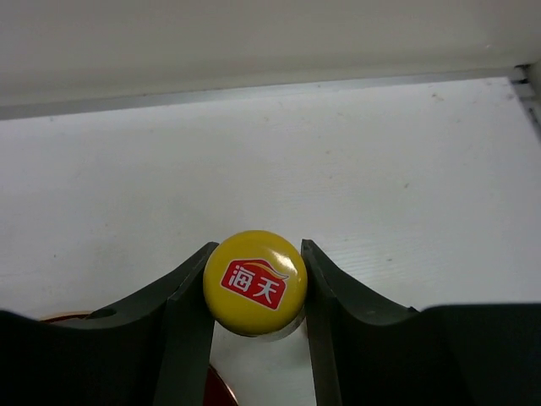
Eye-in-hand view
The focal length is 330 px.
Q1. Please report the distance between the lens and the spot at (411, 84). Answer in centimetres. Format: JSON
A1. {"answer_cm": 43.1}

Q2. Is the spot at (204, 360) at less than 5 cm from the camera? Format: JSON
A2. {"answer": false}

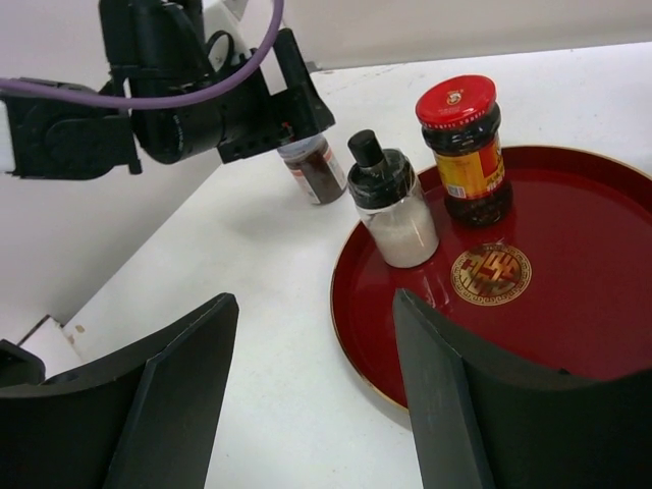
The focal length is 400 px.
Q3. Please report the distance between the lens and the spot at (442, 432). Answer in centimetres. Format: JSON
A3. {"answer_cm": 8.8}

Q4. Is the spot at (569, 194) at less than 20 cm from the camera? Format: JSON
A4. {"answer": false}

